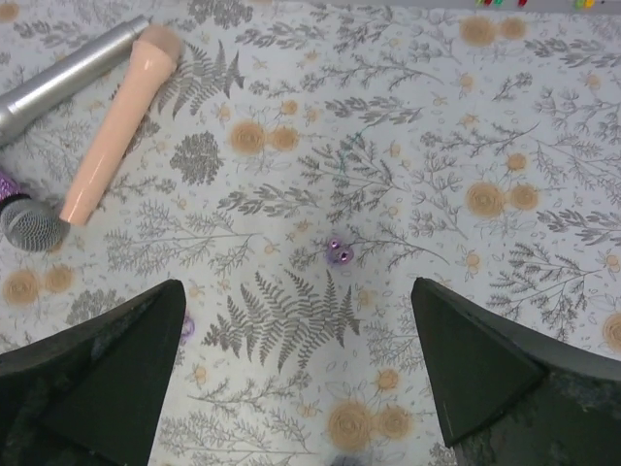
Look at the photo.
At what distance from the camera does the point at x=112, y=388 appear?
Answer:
0.092 m
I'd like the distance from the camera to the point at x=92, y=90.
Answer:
0.481 m
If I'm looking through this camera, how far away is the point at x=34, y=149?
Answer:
0.467 m
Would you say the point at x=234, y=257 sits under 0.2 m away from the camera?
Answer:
no
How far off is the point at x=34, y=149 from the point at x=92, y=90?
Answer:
0.094 m
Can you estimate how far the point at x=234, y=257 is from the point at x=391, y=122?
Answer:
0.225 m
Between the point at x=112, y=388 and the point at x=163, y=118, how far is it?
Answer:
0.431 m
